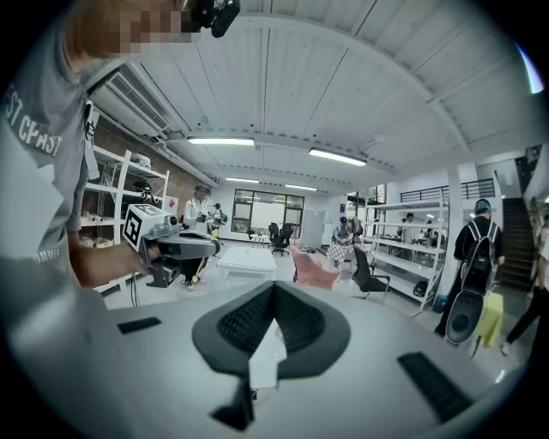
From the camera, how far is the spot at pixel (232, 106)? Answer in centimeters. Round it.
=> 147 cm.
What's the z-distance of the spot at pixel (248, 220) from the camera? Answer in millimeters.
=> 4701 mm.
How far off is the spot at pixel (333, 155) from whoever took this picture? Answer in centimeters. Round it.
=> 196 cm.
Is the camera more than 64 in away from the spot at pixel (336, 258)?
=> Yes.
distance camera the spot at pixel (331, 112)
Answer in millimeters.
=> 1404 mm.
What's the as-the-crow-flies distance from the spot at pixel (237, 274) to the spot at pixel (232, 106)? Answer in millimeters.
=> 2214 mm.
